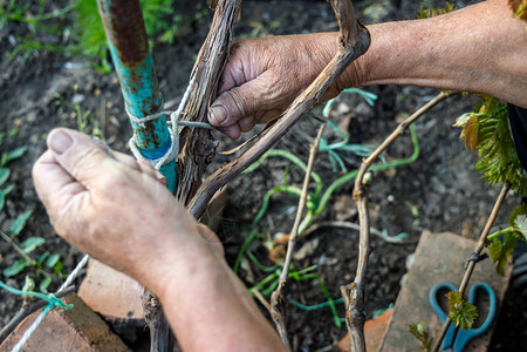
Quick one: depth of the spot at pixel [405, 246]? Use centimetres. Somewhere near 93.6 centimetres.
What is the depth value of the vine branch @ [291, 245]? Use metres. Close to 0.756 metres.
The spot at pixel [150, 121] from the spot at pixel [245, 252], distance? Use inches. I get 15.8 inches.
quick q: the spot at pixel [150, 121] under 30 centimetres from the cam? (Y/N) N.
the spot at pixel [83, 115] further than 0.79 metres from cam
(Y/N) Y.
